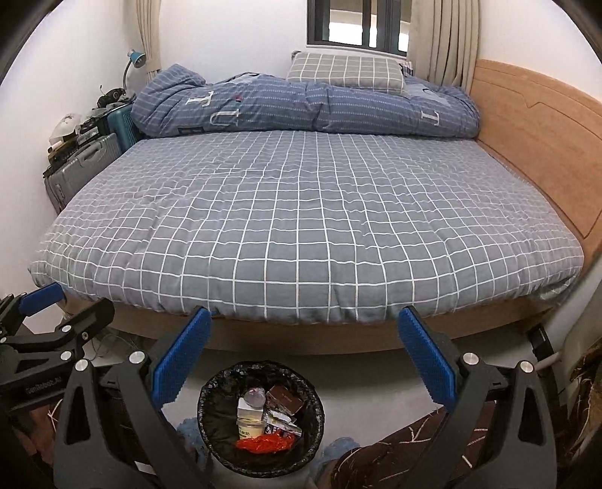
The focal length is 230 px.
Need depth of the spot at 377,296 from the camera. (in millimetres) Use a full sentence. The camera's distance to the spot at 377,296 comes out to 345 millimeters.
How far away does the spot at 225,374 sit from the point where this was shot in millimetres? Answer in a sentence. The photo places the spot at 225,374 at a depth of 456 millimeters.
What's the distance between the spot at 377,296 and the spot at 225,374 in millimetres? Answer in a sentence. The spot at 377,296 and the spot at 225,374 are 387 millimeters apart.
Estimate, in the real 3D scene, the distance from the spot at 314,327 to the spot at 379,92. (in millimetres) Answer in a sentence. The segment joining the spot at 314,327 and the spot at 379,92 has a length of 1047 millimeters.
